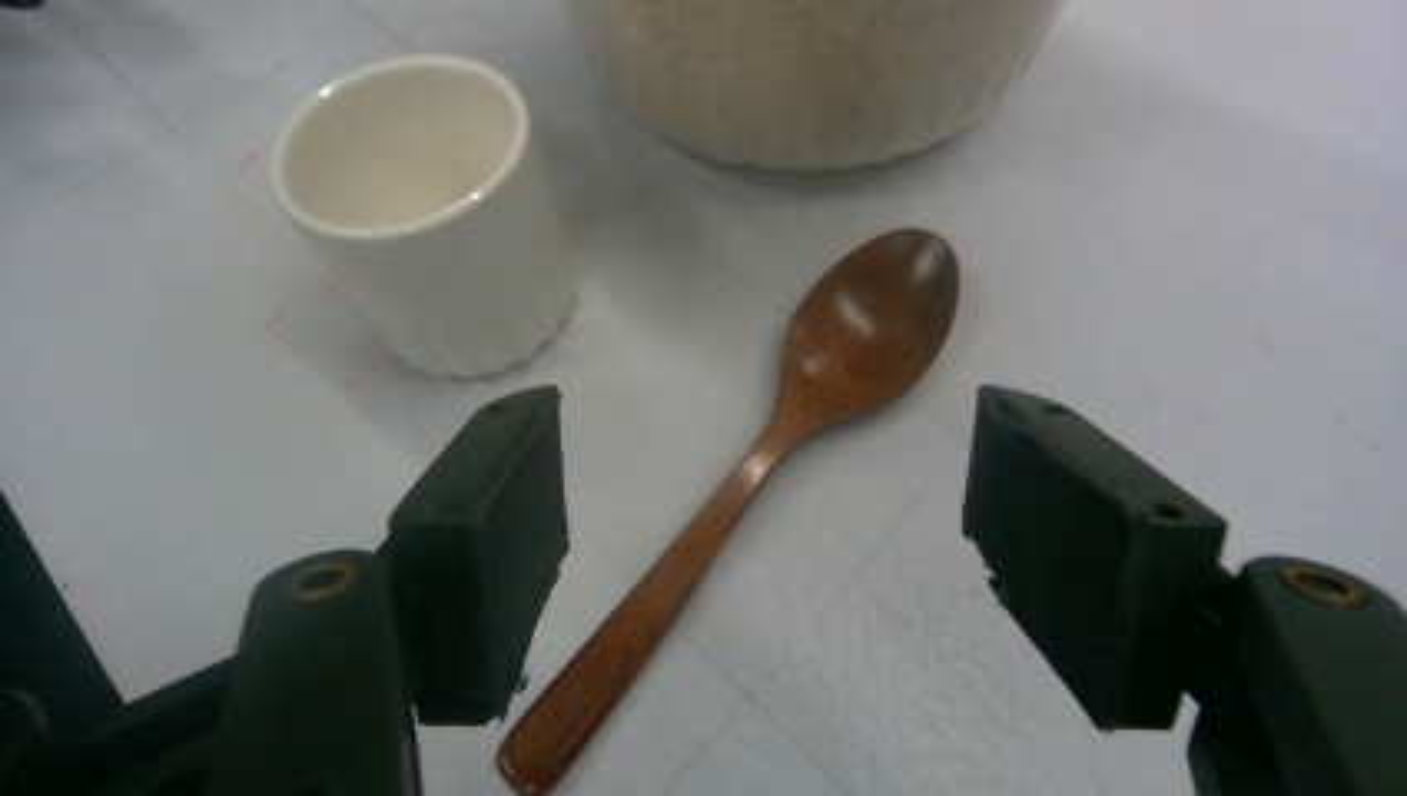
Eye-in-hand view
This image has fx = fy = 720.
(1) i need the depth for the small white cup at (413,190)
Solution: 21.6cm from the camera.
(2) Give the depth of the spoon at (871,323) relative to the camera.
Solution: 20.6cm, roughly.
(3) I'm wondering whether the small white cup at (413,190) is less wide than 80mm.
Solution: Yep
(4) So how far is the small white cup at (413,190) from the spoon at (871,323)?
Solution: I get 14.1cm.
